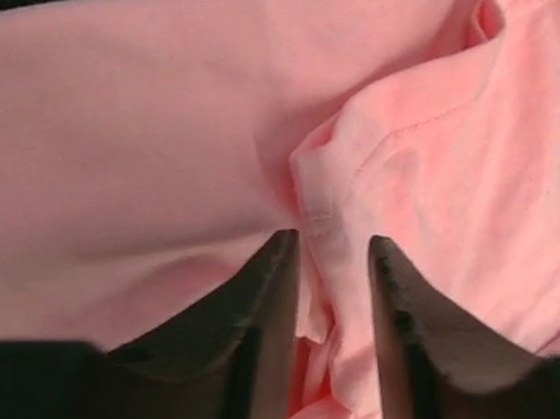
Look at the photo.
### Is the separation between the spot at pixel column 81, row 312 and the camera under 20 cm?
Yes

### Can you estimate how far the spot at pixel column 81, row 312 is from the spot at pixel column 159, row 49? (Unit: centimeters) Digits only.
5.9

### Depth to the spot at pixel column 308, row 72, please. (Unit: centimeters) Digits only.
15.9

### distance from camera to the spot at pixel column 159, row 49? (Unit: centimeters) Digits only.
13.4

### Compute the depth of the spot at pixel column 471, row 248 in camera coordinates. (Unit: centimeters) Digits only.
22.2

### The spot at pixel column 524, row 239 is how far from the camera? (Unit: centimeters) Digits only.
24.2

